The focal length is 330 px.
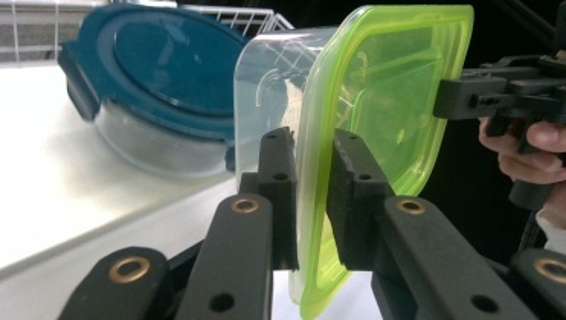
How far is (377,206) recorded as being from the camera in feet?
0.271

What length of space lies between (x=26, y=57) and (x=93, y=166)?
0.107 metres

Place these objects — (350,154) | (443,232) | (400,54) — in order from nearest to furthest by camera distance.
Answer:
(443,232)
(350,154)
(400,54)

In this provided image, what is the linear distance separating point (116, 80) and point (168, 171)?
8.1cm

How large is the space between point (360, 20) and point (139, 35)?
0.605ft

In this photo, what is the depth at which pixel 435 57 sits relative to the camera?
7.44 inches

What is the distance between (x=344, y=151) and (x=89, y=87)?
0.519ft

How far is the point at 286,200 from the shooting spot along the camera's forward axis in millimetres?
83

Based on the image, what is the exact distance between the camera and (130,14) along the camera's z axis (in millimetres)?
242

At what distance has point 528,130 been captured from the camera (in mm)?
209

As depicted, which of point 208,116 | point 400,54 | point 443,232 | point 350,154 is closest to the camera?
point 443,232

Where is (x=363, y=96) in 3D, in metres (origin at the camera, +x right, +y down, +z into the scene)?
(0.042, -0.033, 0.171)

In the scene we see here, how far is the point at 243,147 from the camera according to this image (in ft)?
0.529

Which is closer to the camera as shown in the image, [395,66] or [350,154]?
[350,154]

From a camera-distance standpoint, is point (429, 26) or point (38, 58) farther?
point (38, 58)

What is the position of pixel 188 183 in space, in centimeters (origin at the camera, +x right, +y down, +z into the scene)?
(-7.4, 1.9, 26.1)

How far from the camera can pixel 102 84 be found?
187 millimetres

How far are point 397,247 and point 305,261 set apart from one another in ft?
0.148

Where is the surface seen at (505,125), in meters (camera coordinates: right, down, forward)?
(0.157, -0.024, 0.231)

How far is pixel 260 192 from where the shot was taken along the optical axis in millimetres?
83

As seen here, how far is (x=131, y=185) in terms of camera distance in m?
0.236

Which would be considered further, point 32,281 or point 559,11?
point 559,11

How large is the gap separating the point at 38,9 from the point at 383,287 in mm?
290
